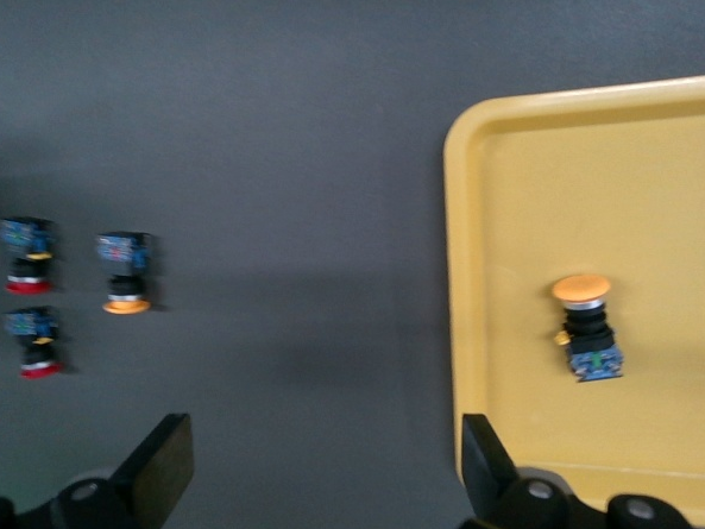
- the trays @ (559,207) z distance from camera: 14 in
- depth reading for the point at (327,162): 15 in
- sensor-to-point at (272,17) distance: 15 in
